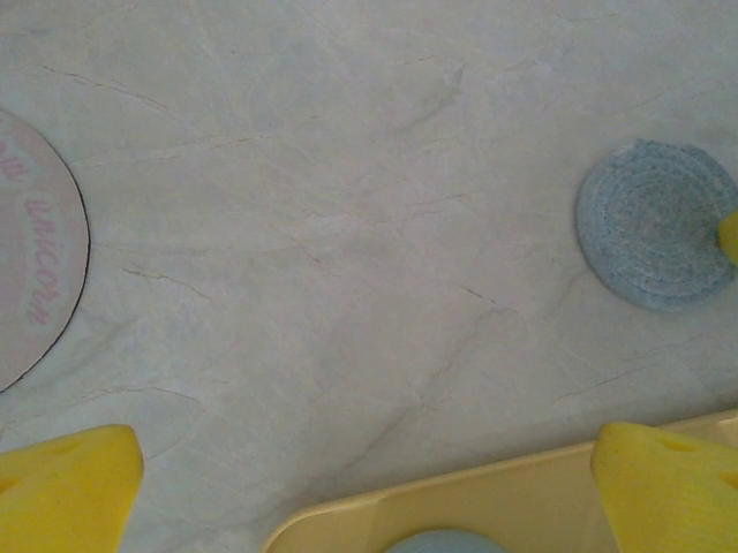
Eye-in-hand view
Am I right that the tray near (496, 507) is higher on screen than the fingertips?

no

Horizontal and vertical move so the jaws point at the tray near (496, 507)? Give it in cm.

6.9 to the right, 13.8 down

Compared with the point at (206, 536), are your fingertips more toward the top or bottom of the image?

top

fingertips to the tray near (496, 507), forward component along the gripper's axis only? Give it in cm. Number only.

9.0

